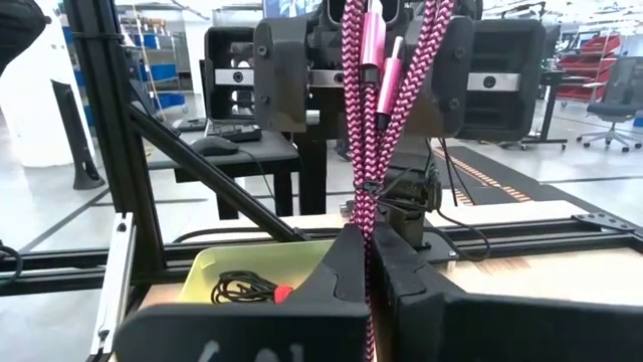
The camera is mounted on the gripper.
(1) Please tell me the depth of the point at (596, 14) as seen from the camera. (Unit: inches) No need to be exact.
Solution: That's 156 in.
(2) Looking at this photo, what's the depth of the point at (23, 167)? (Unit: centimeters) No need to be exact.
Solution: Looks like 320 cm.
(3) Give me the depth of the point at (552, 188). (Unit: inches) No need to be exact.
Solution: 113 in or so.
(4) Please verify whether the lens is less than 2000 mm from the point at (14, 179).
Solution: Nope.
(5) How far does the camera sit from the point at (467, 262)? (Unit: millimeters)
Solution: About 472 mm.
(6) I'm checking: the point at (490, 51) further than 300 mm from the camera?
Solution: Nope.
